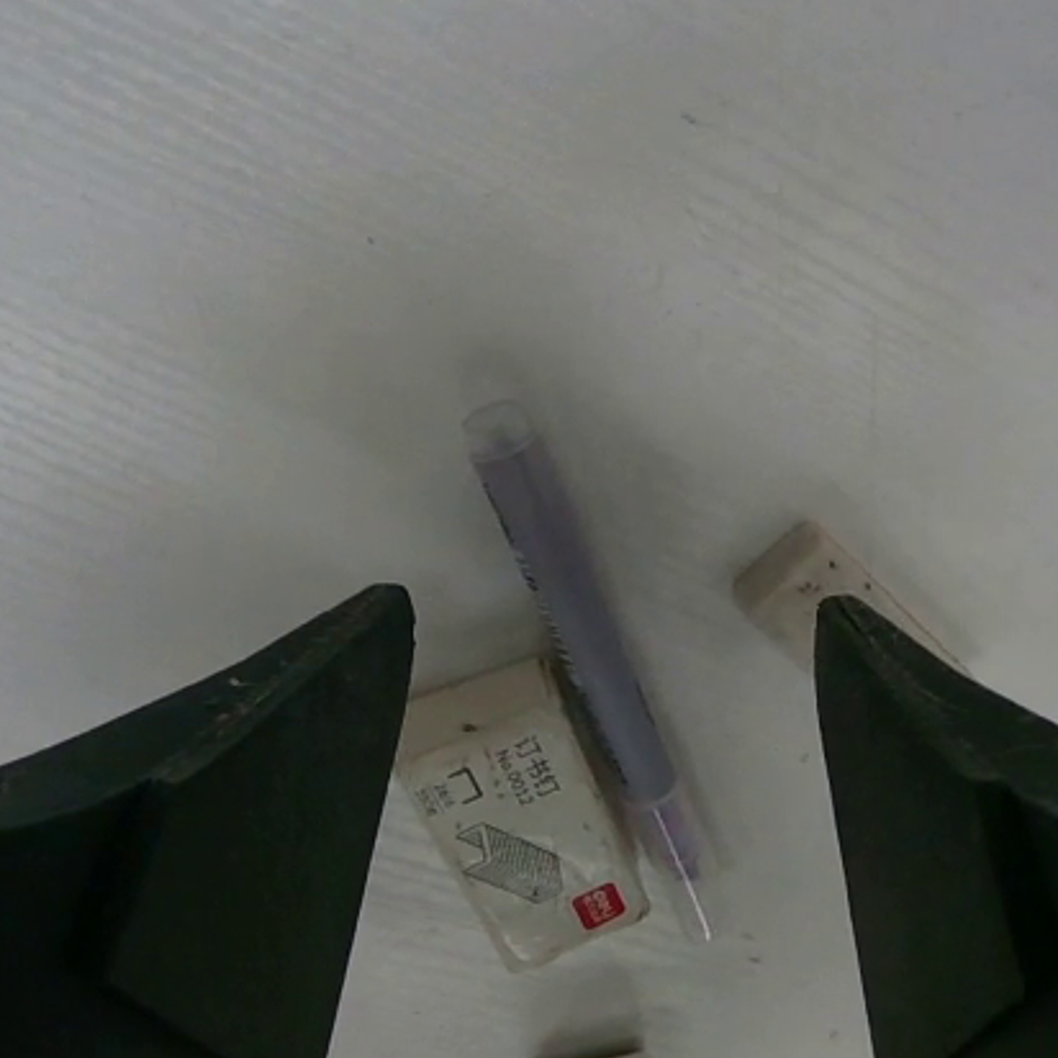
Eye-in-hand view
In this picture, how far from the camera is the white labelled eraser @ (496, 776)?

6.7 inches

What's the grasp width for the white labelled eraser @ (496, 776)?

1.1 inches

